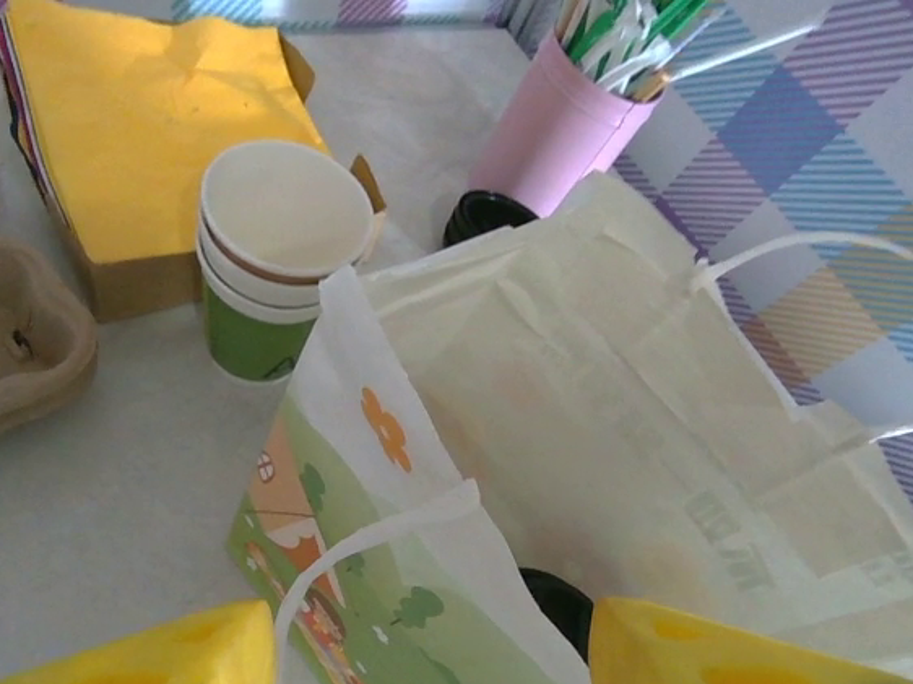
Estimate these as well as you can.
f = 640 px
Question: With col = int(2 * x / width), which index would the bag at (647, 423) get, column 0 or column 1?
Answer: Column 1

Question: To tow the cup closer to the centre of the photo, which side of it should the rope be tied to, right or left?
Answer: Right

Question: Which side of the cup is its near side to the gripper, right or left, as the camera sees it?
Answer: Right

Question: Does the right side of the frame lie nearer to the bag at (647, 423) than the left side does?
Answer: Yes

